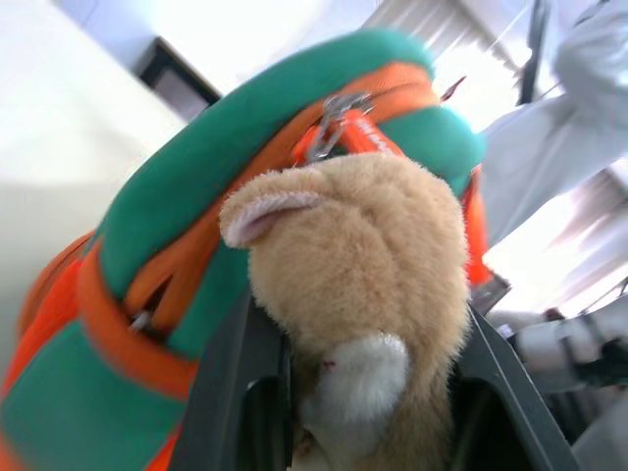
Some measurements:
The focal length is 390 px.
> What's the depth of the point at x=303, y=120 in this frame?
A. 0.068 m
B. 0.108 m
B.
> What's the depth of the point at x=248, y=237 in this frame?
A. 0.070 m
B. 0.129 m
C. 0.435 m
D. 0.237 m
A.
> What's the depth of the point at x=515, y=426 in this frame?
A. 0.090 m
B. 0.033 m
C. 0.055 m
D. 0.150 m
C.
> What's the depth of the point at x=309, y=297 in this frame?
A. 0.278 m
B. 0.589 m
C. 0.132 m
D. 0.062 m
D.
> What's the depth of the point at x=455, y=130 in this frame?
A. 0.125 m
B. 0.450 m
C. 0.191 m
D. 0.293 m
A.
